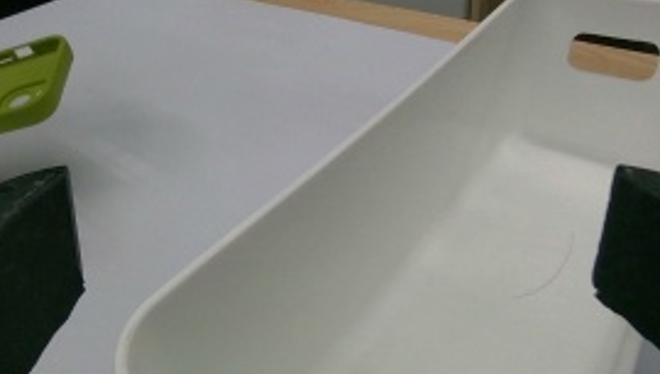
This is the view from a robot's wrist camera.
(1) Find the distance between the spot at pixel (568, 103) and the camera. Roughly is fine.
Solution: 30 centimetres or so.
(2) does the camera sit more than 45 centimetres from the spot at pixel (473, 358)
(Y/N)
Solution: N
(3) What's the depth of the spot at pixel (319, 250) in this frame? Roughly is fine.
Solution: 19 centimetres.
